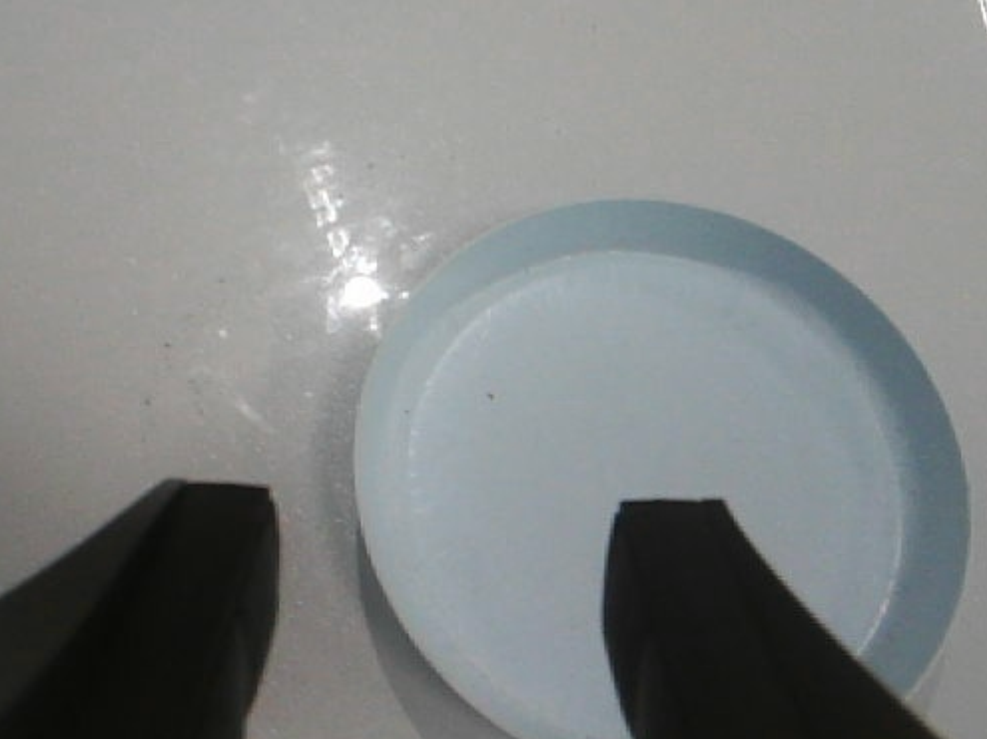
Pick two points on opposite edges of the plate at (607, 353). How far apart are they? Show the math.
Physical span ≈ 18.7 cm
Opposite edges: (373, 561), (935, 388)
Span in the image = √((935 − 373)² + (561 − 388)²) = 588 px
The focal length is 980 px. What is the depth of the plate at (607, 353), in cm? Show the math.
Distance = focal length × physical span ÷ span in the image = 980 × 18.7 ÷ 588 = 31.2 cm
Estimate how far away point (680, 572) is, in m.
0.10
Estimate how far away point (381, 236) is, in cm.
34.4
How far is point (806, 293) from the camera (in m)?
0.34
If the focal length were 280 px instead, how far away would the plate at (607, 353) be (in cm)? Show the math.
Distance = focal length × physical span ÷ span in the image = 280 × 18.7 ÷ 588 = 8.9 cm
